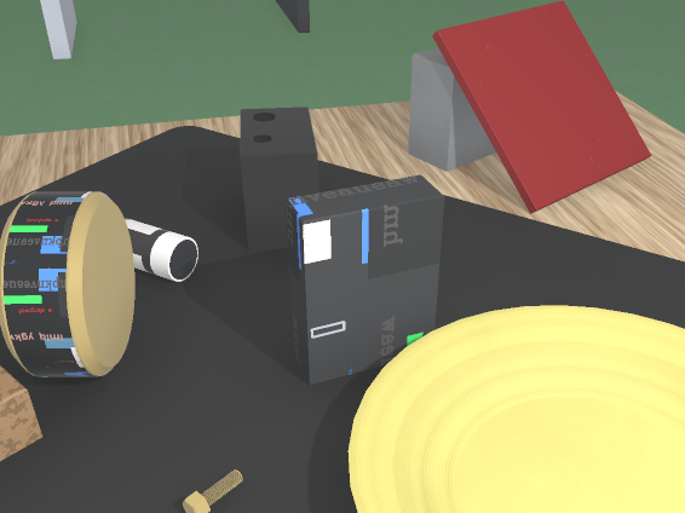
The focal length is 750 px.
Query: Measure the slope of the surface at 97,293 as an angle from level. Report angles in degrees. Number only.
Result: 90
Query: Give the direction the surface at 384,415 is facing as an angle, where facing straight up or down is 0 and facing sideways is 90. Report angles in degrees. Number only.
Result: 31
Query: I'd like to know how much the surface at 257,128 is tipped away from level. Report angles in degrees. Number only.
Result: 1
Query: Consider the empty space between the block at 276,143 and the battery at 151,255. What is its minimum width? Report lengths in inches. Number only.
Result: 1.3
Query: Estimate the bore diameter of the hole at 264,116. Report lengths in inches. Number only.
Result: 0.6
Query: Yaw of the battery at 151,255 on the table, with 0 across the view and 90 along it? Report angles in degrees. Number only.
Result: 29
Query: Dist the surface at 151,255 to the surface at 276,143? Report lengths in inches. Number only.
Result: 3.8
